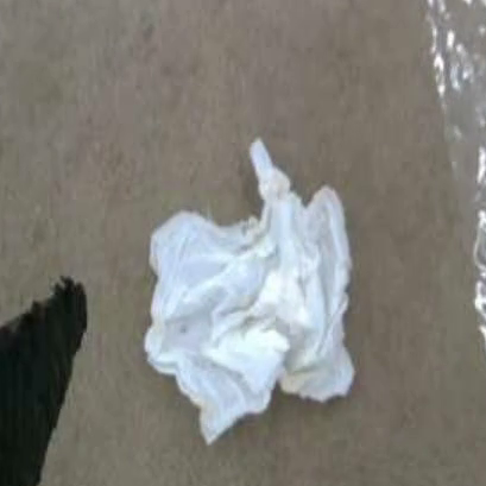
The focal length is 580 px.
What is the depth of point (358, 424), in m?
0.297
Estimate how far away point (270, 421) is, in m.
0.293
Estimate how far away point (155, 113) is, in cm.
31.6
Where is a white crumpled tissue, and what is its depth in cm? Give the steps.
Pixel: (251, 309)
Endpoints: (152, 294), (348, 288)
Size in pixels = √((348 − 152)² + (294 − 288)²) = 196 px
True size ≈ 9.7 cm
Distance = focal length × true size / size in pixels = 580 × 9.7 / 196 = 28.7 cm
